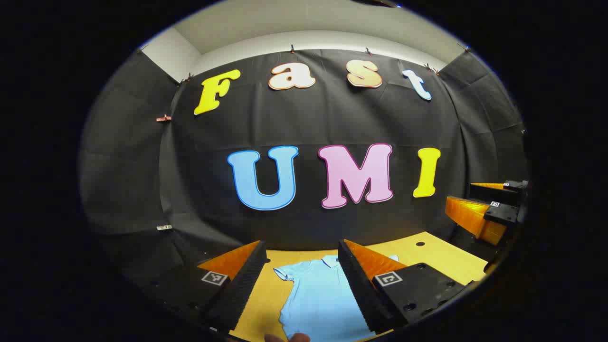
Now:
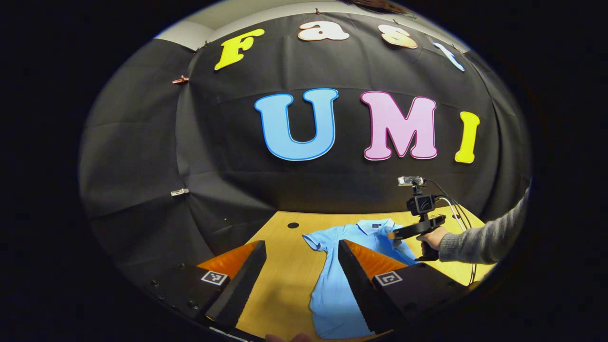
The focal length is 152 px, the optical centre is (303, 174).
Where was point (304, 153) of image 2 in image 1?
[270, 204]
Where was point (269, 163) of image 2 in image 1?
[241, 210]
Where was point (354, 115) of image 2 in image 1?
[313, 169]
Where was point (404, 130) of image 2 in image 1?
[358, 179]
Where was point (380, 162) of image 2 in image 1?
[337, 209]
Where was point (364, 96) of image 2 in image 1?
[321, 151]
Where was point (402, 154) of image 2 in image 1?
[356, 200]
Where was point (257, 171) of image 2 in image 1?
[231, 215]
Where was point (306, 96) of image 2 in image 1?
[270, 153]
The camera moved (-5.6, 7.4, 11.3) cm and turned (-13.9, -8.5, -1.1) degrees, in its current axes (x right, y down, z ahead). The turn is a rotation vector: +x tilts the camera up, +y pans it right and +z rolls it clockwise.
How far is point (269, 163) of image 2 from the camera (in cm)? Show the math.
Match in image 1: (241, 210)
Lens distortion: too large to triangulate
Depth ≈ 65.0 cm
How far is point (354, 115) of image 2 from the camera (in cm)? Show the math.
Match in image 1: (313, 169)
Lens distortion: too large to triangulate
Depth ≈ 51.9 cm
